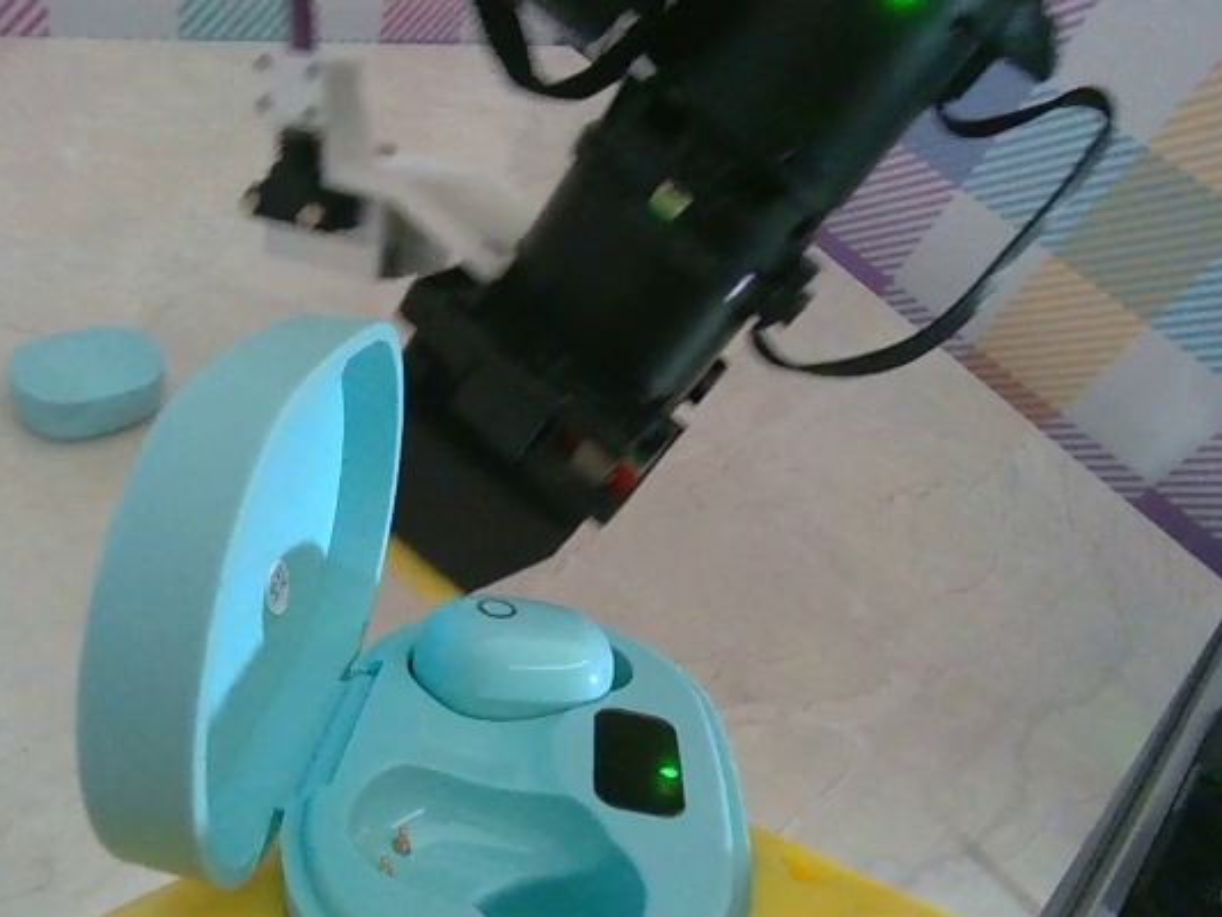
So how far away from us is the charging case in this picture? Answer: ~7.4cm.
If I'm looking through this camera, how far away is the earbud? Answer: ~8.9cm.
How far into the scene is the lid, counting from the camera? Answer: ~5.4cm.
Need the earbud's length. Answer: ~2.1cm.
